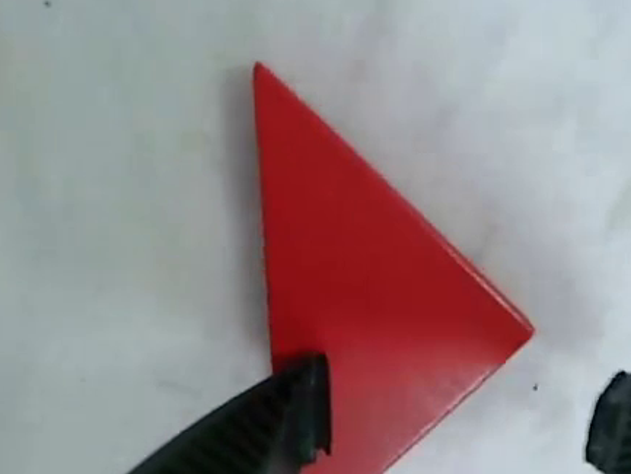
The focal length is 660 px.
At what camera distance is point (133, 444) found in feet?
0.432

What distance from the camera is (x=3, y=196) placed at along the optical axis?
122mm

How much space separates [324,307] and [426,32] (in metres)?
0.050

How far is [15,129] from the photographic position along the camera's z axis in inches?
4.69

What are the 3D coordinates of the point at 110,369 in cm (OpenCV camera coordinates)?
(-3.9, 2.6, 12.8)

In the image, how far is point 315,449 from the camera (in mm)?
117

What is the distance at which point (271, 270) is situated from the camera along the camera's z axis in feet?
0.382

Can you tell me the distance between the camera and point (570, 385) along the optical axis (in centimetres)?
12.5

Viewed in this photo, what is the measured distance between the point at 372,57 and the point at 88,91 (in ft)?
0.161

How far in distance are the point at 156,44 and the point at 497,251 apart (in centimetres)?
7.0

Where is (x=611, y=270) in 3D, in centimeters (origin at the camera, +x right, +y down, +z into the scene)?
(5.5, 0.6, 12.0)

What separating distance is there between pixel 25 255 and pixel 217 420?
0.163 feet

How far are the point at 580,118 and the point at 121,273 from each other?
0.287 feet

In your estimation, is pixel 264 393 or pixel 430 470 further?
pixel 430 470

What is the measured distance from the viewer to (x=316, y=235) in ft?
0.374

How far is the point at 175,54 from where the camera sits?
11.5cm

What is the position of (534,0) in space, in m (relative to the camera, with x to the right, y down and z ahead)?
(0.037, -0.040, 0.111)

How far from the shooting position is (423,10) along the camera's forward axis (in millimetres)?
112
